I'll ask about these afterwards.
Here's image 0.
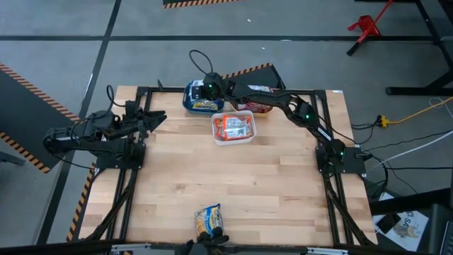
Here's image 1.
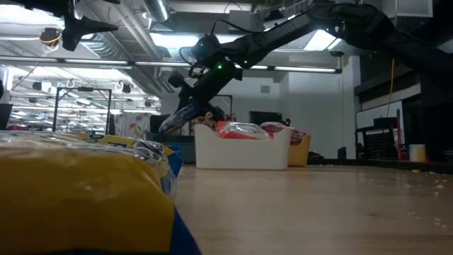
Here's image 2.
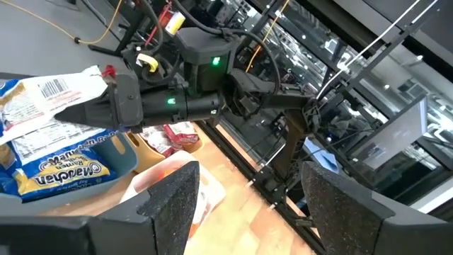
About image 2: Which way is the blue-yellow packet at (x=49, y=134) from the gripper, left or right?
left

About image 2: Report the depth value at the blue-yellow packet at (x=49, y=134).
about 27.5cm

